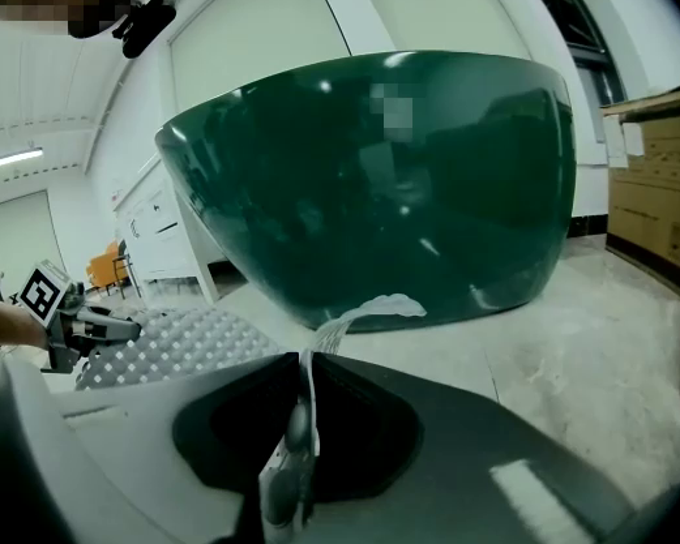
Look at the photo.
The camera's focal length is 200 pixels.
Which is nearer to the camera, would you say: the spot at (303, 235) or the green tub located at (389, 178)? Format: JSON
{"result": "green tub located at (389, 178)"}
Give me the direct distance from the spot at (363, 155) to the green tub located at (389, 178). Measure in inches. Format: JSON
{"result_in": 2.0}
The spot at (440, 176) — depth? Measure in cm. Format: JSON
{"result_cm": 27.2}
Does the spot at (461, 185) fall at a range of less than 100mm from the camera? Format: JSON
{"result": false}
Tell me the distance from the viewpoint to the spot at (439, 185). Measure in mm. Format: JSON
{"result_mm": 278}
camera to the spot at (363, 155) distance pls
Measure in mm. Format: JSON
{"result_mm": 270}
